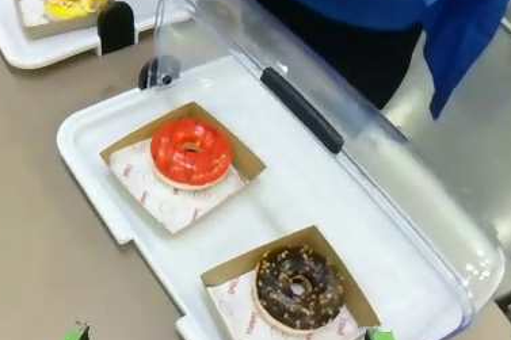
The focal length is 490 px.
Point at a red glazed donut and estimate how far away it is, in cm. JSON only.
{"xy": [191, 152], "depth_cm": 54.2}
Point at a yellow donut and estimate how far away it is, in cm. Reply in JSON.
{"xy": [71, 0], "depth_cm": 67.6}
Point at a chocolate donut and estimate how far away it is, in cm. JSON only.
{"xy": [300, 287], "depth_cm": 48.3}
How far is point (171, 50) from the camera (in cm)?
55.7
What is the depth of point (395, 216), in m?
0.358
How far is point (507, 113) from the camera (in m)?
2.208
